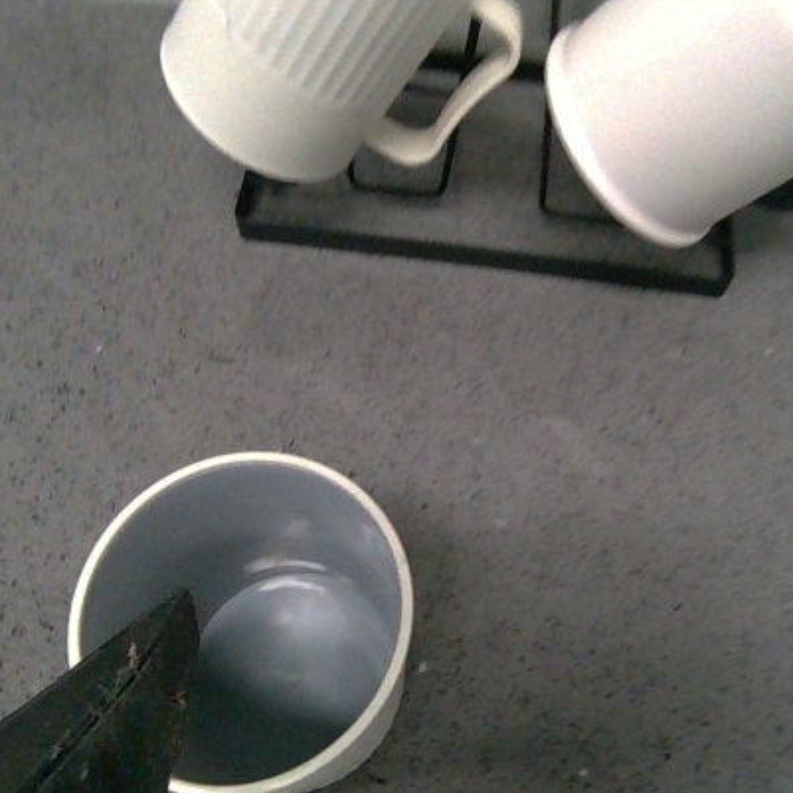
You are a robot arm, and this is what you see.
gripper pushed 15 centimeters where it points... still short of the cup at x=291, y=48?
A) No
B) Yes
B
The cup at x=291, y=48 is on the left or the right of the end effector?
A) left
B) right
A
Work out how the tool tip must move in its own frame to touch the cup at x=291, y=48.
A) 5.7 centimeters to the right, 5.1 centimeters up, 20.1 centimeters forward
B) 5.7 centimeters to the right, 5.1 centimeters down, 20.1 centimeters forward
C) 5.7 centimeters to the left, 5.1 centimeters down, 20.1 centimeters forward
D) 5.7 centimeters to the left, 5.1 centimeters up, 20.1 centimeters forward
D
